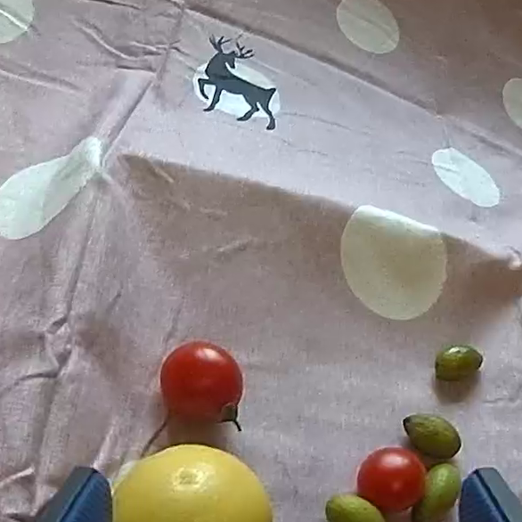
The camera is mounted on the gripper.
Input: For a 3 inches opening, is the stemmed red cherry tomato at pixel (203,387) narrow enough?
Output: yes
Input: What distance is there between the stemmed red cherry tomato at pixel (203,387) and the soft red tomato at pixel (391,476)?
Output: 3.2 inches
